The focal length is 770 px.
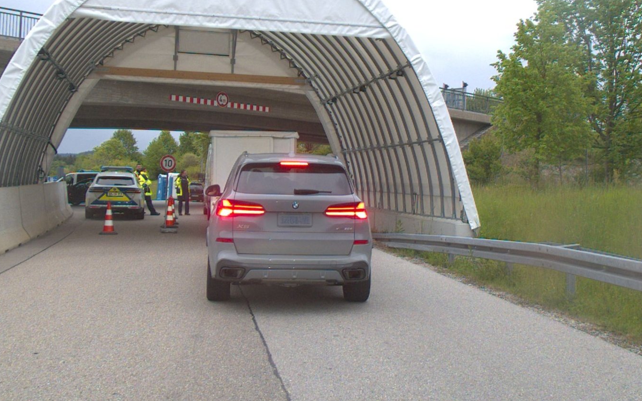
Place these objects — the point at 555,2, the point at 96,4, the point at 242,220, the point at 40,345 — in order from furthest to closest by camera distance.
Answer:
the point at 555,2 > the point at 96,4 > the point at 242,220 > the point at 40,345

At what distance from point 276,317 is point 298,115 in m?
34.5

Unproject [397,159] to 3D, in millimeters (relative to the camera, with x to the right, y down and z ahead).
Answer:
(2143, -1096, 21528)

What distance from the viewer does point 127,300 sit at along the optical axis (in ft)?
30.1

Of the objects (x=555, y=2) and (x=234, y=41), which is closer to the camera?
(x=234, y=41)

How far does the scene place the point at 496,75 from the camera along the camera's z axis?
2829cm

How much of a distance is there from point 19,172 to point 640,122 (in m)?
26.0

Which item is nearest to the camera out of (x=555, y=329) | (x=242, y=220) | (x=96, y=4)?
(x=555, y=329)

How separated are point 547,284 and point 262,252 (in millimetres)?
4971

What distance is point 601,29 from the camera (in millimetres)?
33871

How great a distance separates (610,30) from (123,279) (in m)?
25.3

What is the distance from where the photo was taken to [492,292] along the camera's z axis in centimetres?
1044

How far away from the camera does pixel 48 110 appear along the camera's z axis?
2175 cm

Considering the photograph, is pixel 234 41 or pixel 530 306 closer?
pixel 530 306

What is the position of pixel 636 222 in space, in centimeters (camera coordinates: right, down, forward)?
(544, 35, 1328)

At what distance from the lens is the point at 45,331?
735 centimetres

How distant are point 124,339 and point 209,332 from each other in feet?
2.77

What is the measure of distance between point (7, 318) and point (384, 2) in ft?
36.2

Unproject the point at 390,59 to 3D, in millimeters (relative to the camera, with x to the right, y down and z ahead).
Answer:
(1707, -3299, 18742)

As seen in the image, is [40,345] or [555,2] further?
[555,2]

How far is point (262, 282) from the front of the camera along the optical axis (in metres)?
8.93

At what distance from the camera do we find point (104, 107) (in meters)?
40.6

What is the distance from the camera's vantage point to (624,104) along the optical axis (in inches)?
1310
